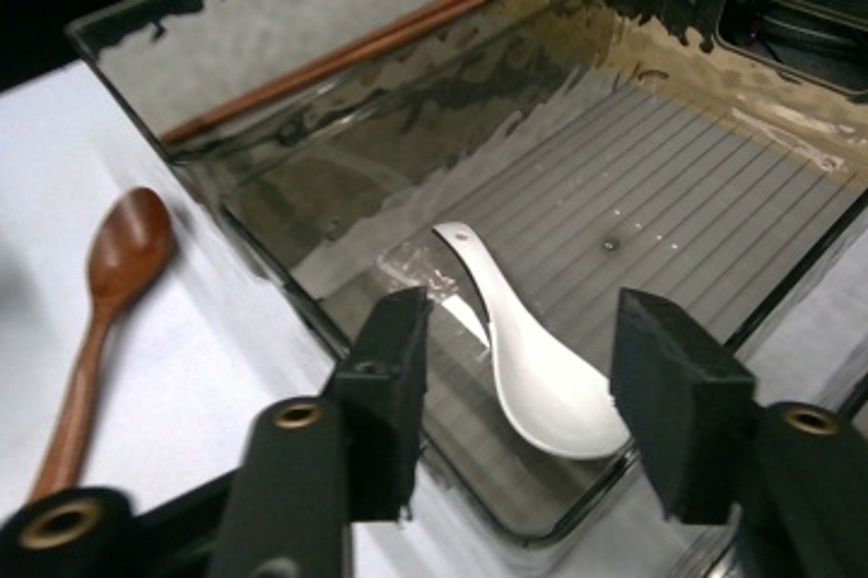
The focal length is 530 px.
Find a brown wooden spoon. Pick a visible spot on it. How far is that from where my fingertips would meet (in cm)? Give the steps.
Where the fingertips would meet: pixel (510, 329), depth ≈ 11.2 cm
Brown wooden spoon: pixel (131, 249), depth ≈ 25.3 cm
Ahead = object depth - fingertip depth = 25.3 - 11.2 = 14.1 cm
Right of the fingertips ≈ -17.3 cm
Down from the fingertips ≈ -2.9 cm
Straight-line distance = √(ahead² + right² + down²) = √(14.1² + (-17.3)² + (-2.9)²) = 22.5 cm
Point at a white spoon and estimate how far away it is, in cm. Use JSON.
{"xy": [553, 391], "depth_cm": 20.2}
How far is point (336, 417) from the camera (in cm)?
6.8
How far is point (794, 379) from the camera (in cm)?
19.5
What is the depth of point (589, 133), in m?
0.289
